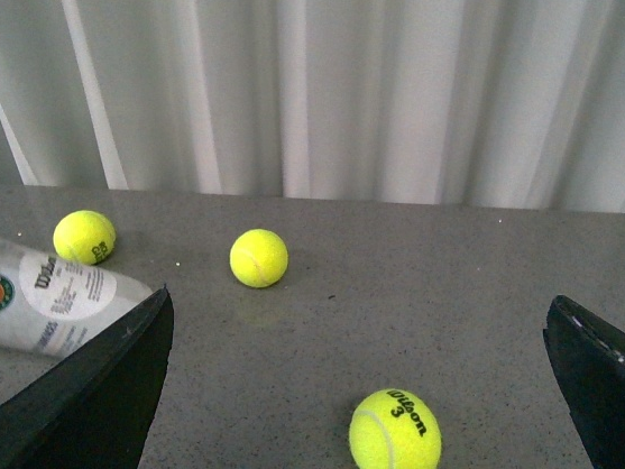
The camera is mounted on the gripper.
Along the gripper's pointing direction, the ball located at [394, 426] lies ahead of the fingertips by 0.115 meters.
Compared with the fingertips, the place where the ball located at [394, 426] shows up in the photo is lower.
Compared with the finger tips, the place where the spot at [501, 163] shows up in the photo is higher.
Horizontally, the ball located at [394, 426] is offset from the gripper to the right.
